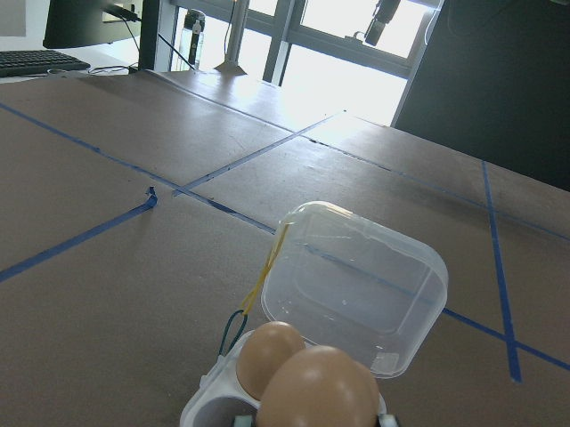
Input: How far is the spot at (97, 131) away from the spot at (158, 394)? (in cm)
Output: ~45.8 cm
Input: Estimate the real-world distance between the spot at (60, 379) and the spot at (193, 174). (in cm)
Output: roughly 34.5 cm
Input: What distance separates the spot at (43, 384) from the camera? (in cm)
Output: Depth: 24.9 cm.
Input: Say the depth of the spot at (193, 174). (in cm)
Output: The spot at (193, 174) sits about 56.2 cm away.
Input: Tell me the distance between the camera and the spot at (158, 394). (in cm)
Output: Estimated at 26.4 cm.
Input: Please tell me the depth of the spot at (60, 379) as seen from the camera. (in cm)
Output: Somewhere near 25.5 cm.
